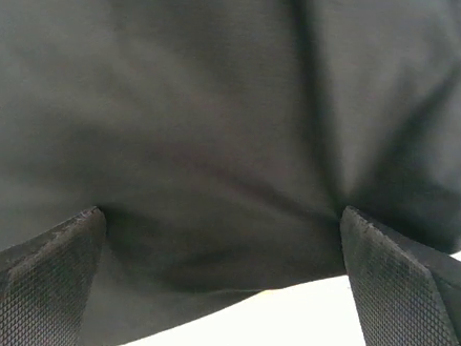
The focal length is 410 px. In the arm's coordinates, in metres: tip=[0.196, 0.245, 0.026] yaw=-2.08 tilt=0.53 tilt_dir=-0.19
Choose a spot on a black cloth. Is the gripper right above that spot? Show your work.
Black cloth: at (204, 65)
Spot straight below the gripper: (225, 207)
Gap right in the picture ≈ -0.007 m
Gap up in the picture ≈ 0.053 m
Picture right, in the arm's axes = (cos(yaw), sin(yaw)) = (cos(-2.08), sin(-2.08)) = (-0.487, -0.873)
Picture up, in the arm's axes = (-sin(yaw), cos(yaw)) = (0.873, -0.487)
Move = gap right × picture right + gap up × picture up = -0.007 × (-0.487, -0.873) + 0.053 × (0.873, -0.487) = (0.050, -0.020) m
New position = tip + move = (0.196, 0.245) + (0.050, -0.020) = (0.246, 0.225) m
Length of the move = √(0.050² + (-0.020)²) = 0.054 m
Lined up (within 0.02 m)? 0.054 ≥ 0.02, so no
